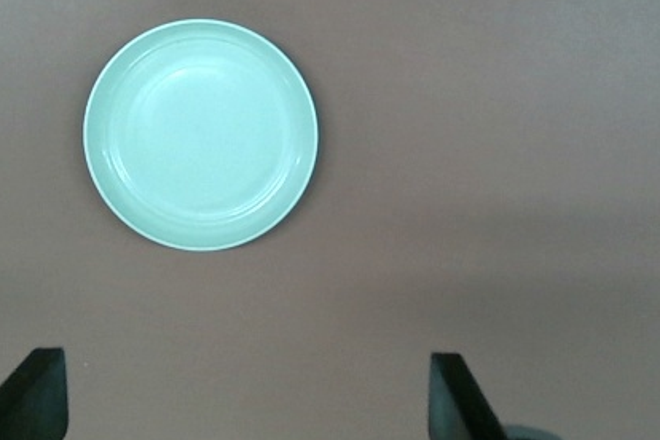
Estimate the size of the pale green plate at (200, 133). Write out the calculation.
Actual size ≈ 20.2 cm
Opposite edges: (83, 135), (319, 135)
Size in the image = 319 − 83 = 236 px
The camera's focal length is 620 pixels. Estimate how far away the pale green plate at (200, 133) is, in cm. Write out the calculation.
Depth = focal length × actual size ÷ size in the image = 620 × 20.2 ÷ 236 = 53.1 cm
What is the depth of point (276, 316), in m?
0.57
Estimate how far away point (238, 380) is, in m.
0.58
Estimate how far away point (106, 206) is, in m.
0.56
